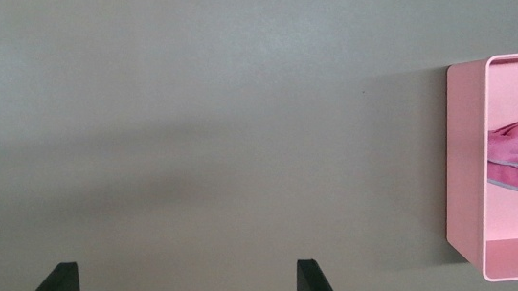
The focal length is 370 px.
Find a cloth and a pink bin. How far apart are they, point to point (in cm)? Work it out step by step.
Cloth: pixel (504, 139), depth ≈ 58.5 cm
Pink bin: pixel (483, 87), depth ≈ 49.7 cm
Gap in the image plane ≈ 12.2 cm
Depth gap = 58.5 - 49.7 = 8.8 cm
Total distance = sqrt(gap in the image plane^2 + depth gap^2) = sqrt(12.2^2 + 8.8^2) = 15.0 cm
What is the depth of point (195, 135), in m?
0.607
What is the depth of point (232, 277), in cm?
64.3
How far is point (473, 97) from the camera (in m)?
0.520
